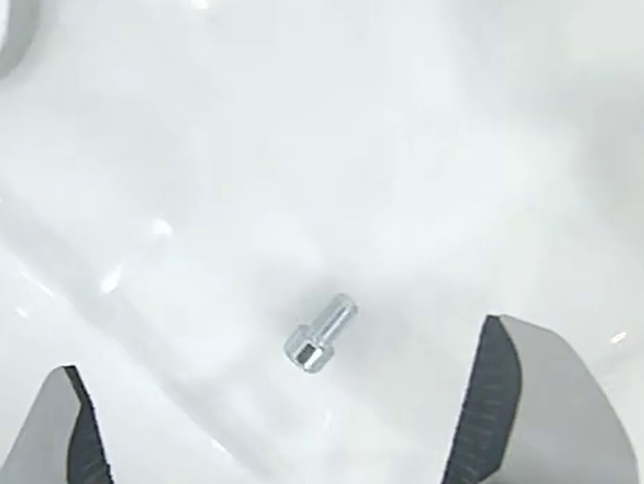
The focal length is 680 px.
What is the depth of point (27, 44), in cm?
16.7
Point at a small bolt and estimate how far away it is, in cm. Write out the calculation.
Location: (319, 332)
Edge pixels: (296, 365), (347, 297)
Span in the image = sqrt((347 - 296)^2 + (365 - 297)^2) = 85 px
Physical span: about 2.3 cm
Distance from the camera = focal length * physical span / span in the image = 680 * 2.3 / 85 = 18.4 cm
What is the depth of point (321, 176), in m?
0.172
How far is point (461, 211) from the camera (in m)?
0.169
